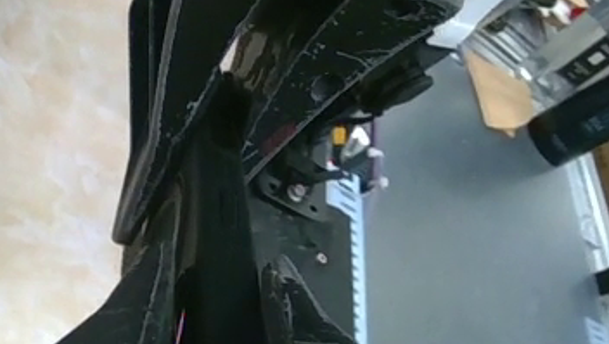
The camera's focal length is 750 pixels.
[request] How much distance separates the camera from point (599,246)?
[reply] It's 37.4 in away.
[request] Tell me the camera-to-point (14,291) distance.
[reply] Roughly 15.0 in from the viewpoint.
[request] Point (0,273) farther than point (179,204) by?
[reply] I'd say 7.9 in.
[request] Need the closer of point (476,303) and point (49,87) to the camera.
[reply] Looks like point (49,87).
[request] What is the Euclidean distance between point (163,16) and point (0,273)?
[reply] approx 9.0 in
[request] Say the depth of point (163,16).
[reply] Looks like 8.4 in.
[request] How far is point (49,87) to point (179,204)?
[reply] About 12.5 in.
